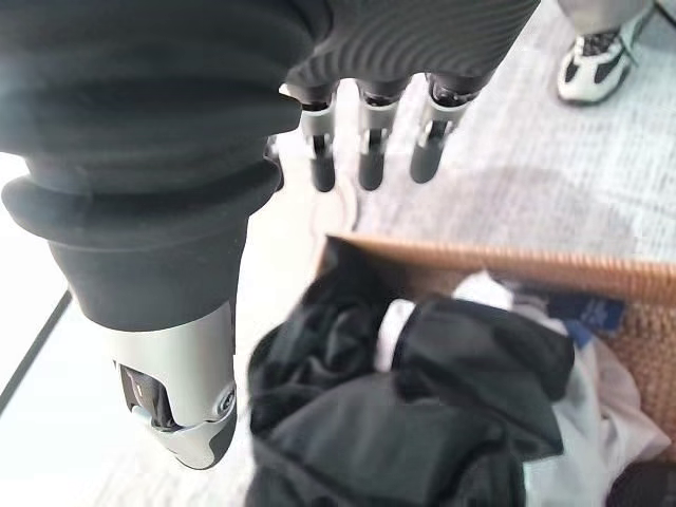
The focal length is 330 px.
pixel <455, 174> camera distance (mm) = 527
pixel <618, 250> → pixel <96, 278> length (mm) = 524
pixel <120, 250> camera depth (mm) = 70
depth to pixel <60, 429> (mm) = 840
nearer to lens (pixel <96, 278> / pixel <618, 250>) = pixel <96, 278>
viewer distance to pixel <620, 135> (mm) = 442
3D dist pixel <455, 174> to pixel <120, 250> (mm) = 542
